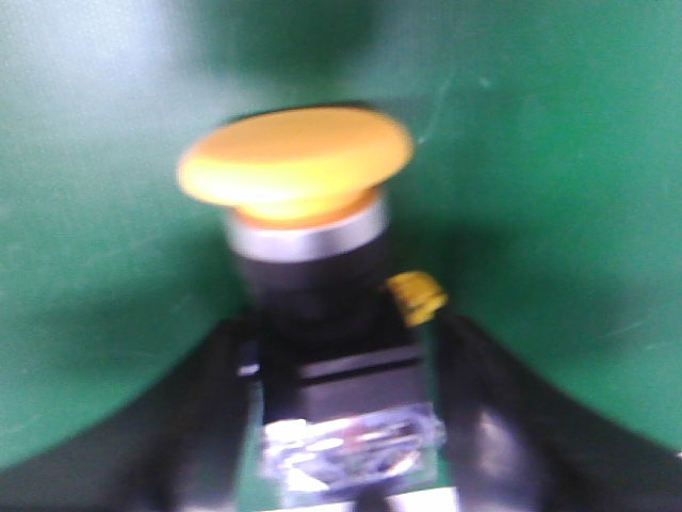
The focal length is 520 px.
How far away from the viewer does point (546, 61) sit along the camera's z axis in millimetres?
109

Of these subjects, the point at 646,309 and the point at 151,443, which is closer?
the point at 151,443

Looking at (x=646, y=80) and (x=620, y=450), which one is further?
(x=646, y=80)

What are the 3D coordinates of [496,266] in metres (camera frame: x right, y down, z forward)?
(0.038, 0.008, 0.128)

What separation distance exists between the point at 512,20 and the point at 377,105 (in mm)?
31

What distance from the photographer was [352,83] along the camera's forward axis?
10.8 centimetres

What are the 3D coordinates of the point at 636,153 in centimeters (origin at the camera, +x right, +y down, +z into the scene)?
(6.6, -1.8, 11.9)

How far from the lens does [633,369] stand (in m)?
0.145

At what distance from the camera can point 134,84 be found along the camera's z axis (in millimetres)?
104

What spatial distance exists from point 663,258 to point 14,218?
0.151 meters

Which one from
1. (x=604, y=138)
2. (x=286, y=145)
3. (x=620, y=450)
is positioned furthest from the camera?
(x=604, y=138)

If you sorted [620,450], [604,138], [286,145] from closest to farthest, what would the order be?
[620,450]
[286,145]
[604,138]

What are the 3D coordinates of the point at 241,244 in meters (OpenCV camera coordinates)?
(-0.020, 0.002, 0.102)

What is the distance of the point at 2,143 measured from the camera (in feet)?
0.349

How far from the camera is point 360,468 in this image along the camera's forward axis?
0.111 m

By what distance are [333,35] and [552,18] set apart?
0.044 m

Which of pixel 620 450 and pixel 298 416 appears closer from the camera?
pixel 620 450

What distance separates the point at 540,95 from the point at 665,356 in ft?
0.276

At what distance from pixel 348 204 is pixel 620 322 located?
0.088 m

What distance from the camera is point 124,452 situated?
69mm

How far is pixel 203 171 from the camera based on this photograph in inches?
3.73

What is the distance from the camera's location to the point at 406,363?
10.2 centimetres

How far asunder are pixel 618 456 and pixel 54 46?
11.5 centimetres
